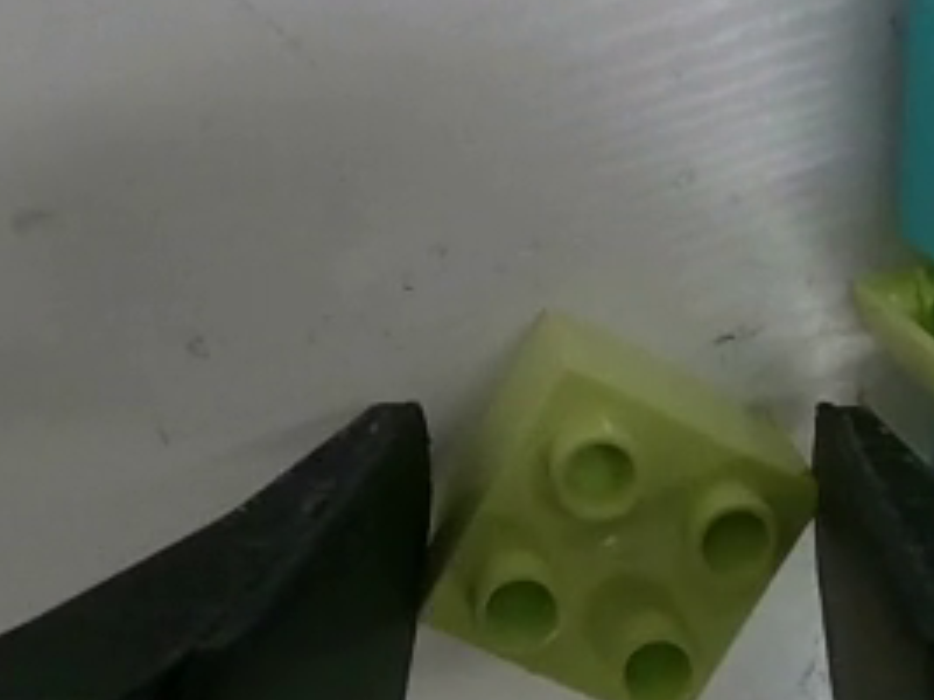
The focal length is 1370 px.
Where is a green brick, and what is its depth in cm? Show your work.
Pixel: (624, 509)
Edge pixels: (532, 668), (694, 378)
Apparent size = sqrt((694 - 532)^2 + (668 - 378)^2) = 332 px
Actual size ≈ 3.5 cm
Distance = focal length * actual size / apparent size = 1370 * 3.5 / 332 = 14.4 cm
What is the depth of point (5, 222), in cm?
13.9
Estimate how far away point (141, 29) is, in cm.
13.6
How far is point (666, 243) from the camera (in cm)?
15.1
